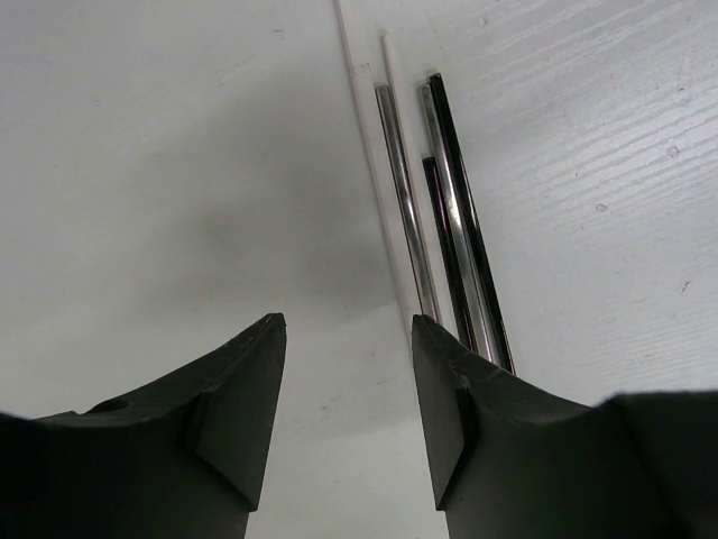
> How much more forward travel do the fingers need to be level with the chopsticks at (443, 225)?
about 2.3 centimeters
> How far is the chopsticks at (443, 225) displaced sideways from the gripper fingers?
3.3 centimeters to the right
